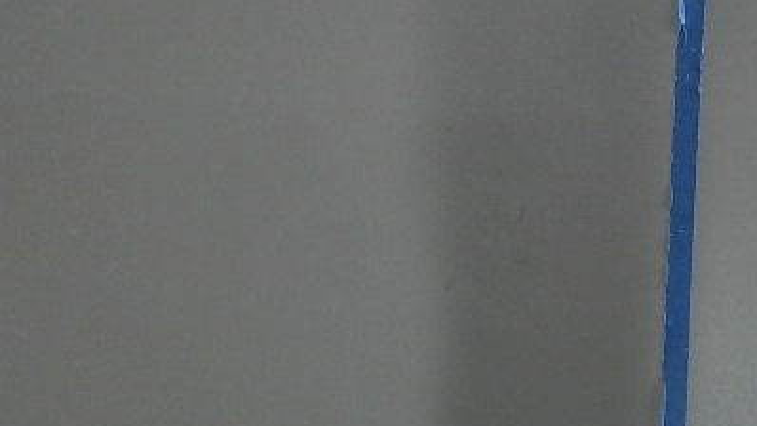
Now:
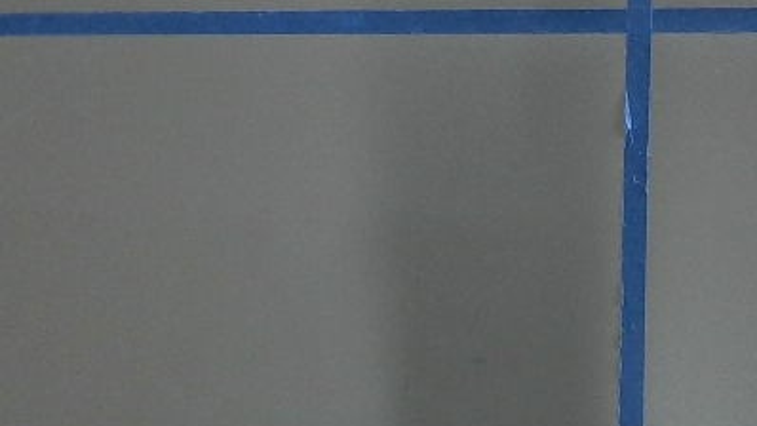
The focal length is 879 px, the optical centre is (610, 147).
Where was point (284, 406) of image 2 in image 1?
[327, 301]
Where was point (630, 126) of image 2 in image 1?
[684, 21]
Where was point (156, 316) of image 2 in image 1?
[202, 209]
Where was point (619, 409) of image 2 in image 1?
[665, 316]
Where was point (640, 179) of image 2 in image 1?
[693, 78]
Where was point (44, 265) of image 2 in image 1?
[93, 156]
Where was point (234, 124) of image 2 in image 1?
[277, 15]
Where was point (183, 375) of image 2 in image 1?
[229, 268]
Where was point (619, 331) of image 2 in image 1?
[667, 236]
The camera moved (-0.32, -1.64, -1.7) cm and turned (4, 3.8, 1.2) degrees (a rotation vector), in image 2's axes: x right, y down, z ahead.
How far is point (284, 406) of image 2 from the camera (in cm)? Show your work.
In image 1: (327, 301)
Lens distortion: small
With the camera's turn undone = (327, 301) rotated by (-4, -3.8, -1.2) degrees = (260, 377)
Disparity in y = 377 − 406 = -29 px
Pixels from centre = 377 − 147 = 230 px
Depth = (focal length × move down − pixels from centre × move ahead) / disparity = (879 × (-1.64) − 230 × (-1.7)) / (-29) = (-1441.56 − (-391)) / (-29) = -1050.56 / (-29) = 36.2 cm
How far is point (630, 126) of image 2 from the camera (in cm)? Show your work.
In image 1: (684, 21)
Lens distortion: small
With the camera's turn undone = (684, 21) rotated by (-4, -3.8, -1.2) degrees = (623, 83)
Disparity in y = 83 − 126 = -43 px
Pixels from centre = 83 − 147 = -64 px
Depth = (focal length × move down − pixels from centre × move ahead) / disparity = (879 × (-1.64) − (-64) × (-1.7)) / (-43) = (-1441.56 − 108.8) / (-43) = -1550.36 / (-43) = 36.1 cm
